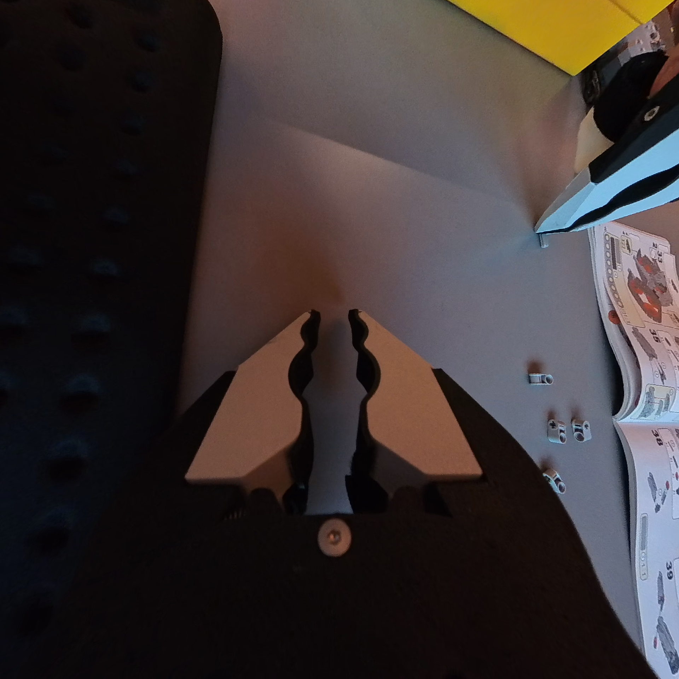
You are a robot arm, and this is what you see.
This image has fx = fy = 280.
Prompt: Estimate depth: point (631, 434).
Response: 226 mm

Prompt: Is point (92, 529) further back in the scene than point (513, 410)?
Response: no

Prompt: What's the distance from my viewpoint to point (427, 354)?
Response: 178 mm

